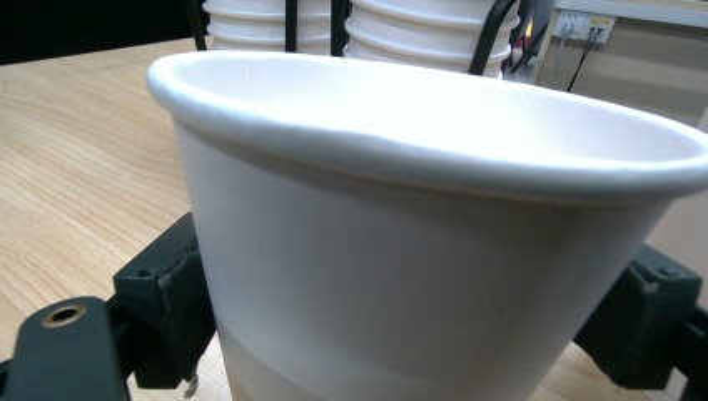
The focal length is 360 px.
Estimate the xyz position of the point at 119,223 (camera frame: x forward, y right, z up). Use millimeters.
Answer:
(199, -129, -13)

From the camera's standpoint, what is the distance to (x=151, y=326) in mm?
63

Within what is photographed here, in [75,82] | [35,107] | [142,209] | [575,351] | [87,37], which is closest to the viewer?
[575,351]

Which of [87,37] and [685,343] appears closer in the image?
[685,343]

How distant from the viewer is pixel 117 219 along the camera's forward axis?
20.1 centimetres

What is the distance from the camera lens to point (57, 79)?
14.92 inches

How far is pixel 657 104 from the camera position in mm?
1237

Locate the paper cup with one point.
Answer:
[418,269]

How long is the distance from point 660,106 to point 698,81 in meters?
0.111

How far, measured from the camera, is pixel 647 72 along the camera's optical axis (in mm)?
1216

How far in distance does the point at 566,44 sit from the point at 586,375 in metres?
1.474

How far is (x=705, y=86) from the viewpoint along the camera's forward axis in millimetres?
1159

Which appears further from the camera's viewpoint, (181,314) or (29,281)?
(29,281)

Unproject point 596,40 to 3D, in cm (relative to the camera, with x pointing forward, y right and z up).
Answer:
(124.2, 84.3, 55.0)

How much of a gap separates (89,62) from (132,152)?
270mm

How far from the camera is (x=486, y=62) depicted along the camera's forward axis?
15.5cm

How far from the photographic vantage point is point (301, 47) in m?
0.213

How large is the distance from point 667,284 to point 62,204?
10.49 inches
